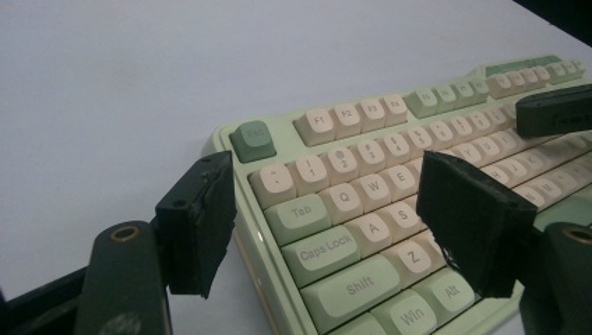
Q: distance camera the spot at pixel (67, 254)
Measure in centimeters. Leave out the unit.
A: 13.7
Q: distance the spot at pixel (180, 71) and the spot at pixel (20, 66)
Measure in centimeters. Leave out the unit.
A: 10.2
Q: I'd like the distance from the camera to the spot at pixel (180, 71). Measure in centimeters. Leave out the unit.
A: 23.1
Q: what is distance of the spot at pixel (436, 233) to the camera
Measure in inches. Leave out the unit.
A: 3.6
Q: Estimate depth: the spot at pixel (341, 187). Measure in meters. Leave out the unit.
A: 0.148
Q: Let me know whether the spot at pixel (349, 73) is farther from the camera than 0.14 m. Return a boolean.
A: true
